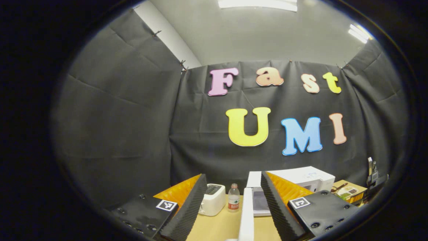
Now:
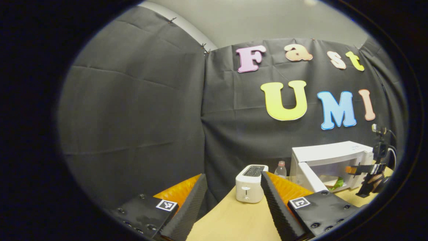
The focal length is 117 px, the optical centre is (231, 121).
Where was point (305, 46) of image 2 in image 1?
[279, 69]
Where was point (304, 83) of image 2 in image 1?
[268, 110]
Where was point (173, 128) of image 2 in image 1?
[142, 145]
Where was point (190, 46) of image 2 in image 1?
[168, 64]
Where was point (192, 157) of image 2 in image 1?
[159, 172]
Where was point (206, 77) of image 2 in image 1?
[178, 97]
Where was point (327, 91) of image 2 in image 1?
[293, 117]
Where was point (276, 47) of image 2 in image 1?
[249, 70]
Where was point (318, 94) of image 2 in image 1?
[282, 121]
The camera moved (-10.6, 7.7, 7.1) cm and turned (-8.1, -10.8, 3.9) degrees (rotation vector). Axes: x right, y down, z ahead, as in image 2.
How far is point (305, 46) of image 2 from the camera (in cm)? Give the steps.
Same point in image 1: (279, 69)
Lens distortion: too large to triangulate
Depth ≈ 73.7 cm
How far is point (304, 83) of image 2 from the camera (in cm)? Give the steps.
Same point in image 1: (268, 110)
Lens distortion: too large to triangulate
Depth ≈ 73.5 cm
